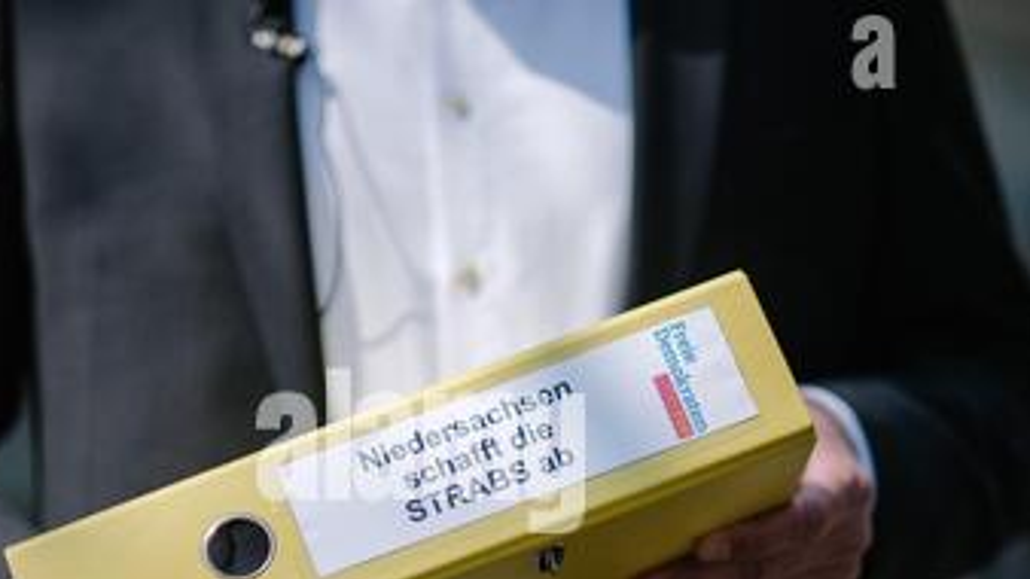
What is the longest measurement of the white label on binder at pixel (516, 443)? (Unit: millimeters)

183 mm or so.

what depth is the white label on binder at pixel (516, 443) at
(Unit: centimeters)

Approximately 125.6 cm.

